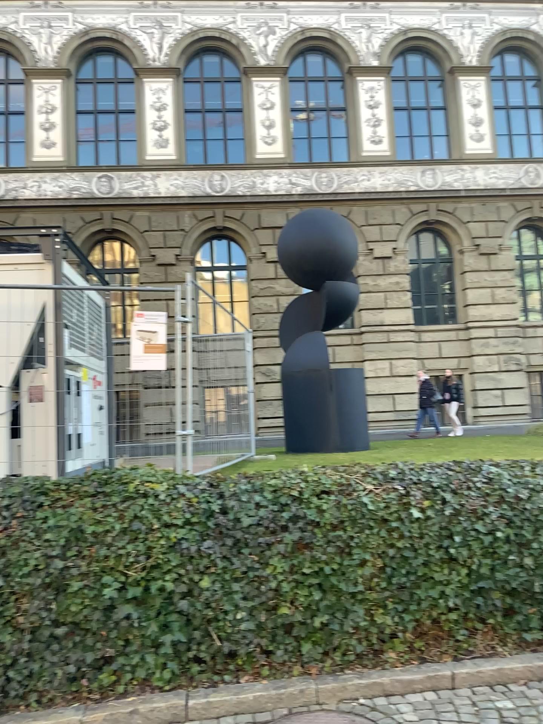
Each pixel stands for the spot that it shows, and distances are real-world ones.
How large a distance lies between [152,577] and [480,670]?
2.07 meters

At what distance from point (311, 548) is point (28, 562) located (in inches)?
68.9

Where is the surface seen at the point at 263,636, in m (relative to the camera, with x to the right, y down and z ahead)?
(-0.05, 1.77, 3.77)

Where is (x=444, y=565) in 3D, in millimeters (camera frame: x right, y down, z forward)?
(1127, 1372, 3900)

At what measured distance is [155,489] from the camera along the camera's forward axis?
3979mm

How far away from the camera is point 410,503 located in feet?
13.0

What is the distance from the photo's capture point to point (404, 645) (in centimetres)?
385

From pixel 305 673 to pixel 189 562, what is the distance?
971 millimetres

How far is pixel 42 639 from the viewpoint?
3637mm

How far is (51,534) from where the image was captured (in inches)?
148

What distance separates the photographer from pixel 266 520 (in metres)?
3.88

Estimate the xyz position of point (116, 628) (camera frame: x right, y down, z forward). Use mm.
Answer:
(-949, 1682, 3693)

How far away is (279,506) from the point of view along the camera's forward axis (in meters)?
3.94

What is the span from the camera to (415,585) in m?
3.87

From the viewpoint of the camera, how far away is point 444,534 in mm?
3943
